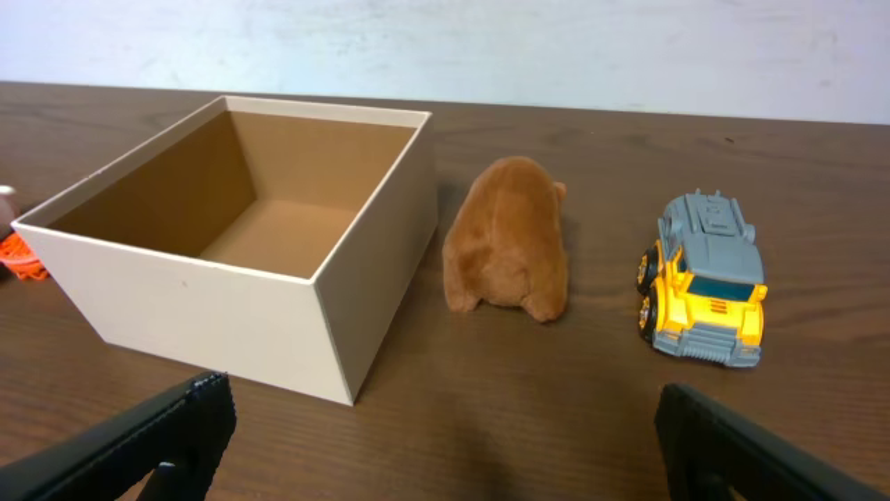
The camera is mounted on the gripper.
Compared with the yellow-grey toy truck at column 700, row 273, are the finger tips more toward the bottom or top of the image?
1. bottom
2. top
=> 1. bottom
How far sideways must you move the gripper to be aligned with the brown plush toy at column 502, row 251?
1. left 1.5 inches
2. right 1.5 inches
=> 2. right 1.5 inches
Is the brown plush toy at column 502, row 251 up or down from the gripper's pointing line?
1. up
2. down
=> 2. down
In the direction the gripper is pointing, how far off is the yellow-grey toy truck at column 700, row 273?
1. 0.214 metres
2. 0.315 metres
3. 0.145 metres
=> 3. 0.145 metres
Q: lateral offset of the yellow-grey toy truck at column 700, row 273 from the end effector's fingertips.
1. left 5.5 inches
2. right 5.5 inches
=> 2. right 5.5 inches
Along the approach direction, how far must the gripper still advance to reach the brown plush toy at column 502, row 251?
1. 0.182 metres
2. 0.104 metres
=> 1. 0.182 metres
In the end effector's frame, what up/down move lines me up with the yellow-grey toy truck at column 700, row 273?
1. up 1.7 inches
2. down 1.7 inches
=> 2. down 1.7 inches
